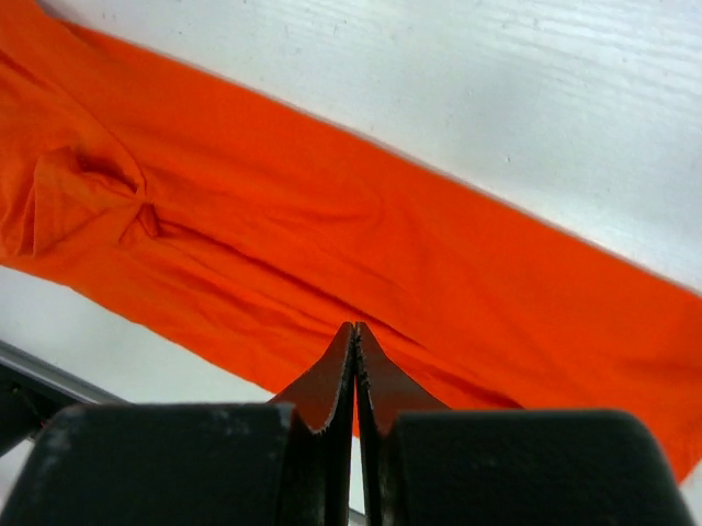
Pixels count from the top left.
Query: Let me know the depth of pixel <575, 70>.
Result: 8.2 inches
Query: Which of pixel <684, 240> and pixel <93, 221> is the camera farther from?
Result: pixel <93, 221>
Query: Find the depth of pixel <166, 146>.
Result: 11.3 inches
